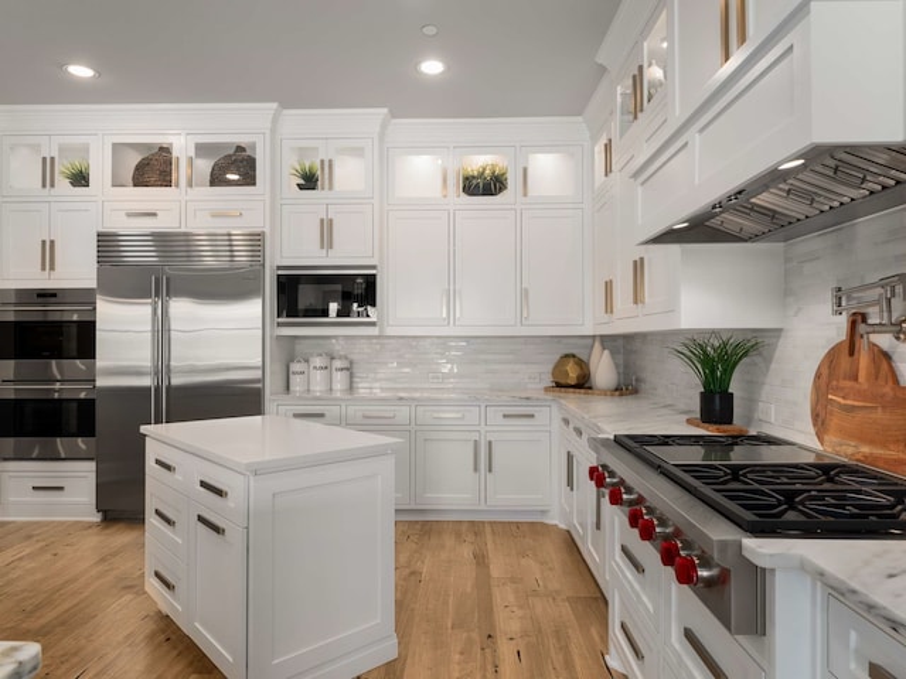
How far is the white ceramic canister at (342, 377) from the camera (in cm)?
433.2
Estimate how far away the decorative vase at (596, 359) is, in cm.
414.3
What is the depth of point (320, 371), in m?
4.254
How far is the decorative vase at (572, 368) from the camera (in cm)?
412.9
